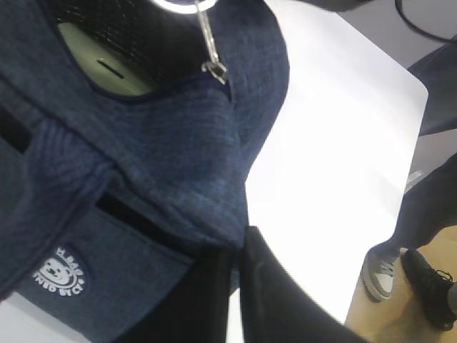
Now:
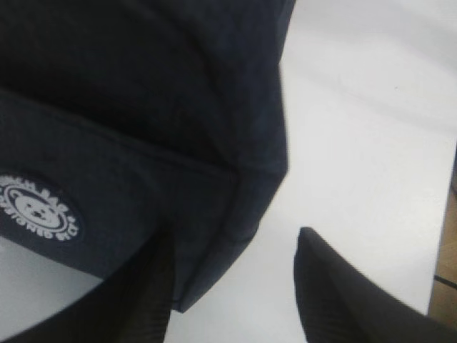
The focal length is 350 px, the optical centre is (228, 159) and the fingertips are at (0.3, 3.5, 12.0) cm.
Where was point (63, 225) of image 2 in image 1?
[71, 284]
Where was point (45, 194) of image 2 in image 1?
[69, 259]
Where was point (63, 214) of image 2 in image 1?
[75, 276]
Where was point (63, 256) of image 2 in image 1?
[53, 308]
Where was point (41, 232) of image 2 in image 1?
[47, 286]
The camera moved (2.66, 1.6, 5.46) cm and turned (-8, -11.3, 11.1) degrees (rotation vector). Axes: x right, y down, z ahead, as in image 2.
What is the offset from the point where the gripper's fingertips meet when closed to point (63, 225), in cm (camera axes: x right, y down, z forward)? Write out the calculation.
Same point in image 1: (71, 284)
Lens distortion: small
Corrected for the turn = (71, 284) rotated by (8, 11.3, -11.1) degrees = (172, 244)
Parallax in x = 172 - 63 = 109 px
Pixels from centre = 172 - 228 = -56 px
Depth = (focal length · move right - pixels from centre · move ahead) / parallax = (350 · 2.66 - (-56) · 5.46) / 109 = (931 - (-305.76)) / 109 = 1236.76 / 109 = 11.3 cm
Right of the camera = (x - centre x) · depth / focal length = (63 - 228) · 11.3 / 350 = -5.3 cm
Down from the camera = (y - centre y) · depth / focal length = (225 - 159) · 11.3 / 350 = 2.1 cm
Offset = (right, down, depth) - fingertips = (-5.3, 2.1, 11.3) - (0.3, 3.5, 12.0) = (-5.6, -1.4, -0.7) cm
Between the fingers? no
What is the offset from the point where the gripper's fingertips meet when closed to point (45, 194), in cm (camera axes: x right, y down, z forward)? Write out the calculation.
Same point in image 1: (69, 259)
Lens distortion: small
Corrected for the turn = (69, 259) rotated by (8, 11.3, -11.1) degrees = (165, 223)
Parallax in x = 165 - 45 = 120 px
Pixels from centre = 165 - 228 = -63 px
Depth = (focal length · move right - pixels from centre · move ahead) / parallax = (350 · 2.66 - (-63) · 5.46) / 120 = (931 - (-343.98)) / 120 = 1274.98 / 120 = 10.6 cm
Right of the camera = (x - centre x) · depth / focal length = (45 - 228) · 10.6 / 350 = -5.5 cm
Down from the camera = (y - centre y) · depth / focal length = (194 - 159) · 10.6 / 350 = 1.1 cm
Offset = (right, down, depth) - fingertips = (-5.5, 1.1, 10.6) - (0.3, 3.5, 12.0) = (-5.8, -2.4, -1.4) cm
Between the fingers? no
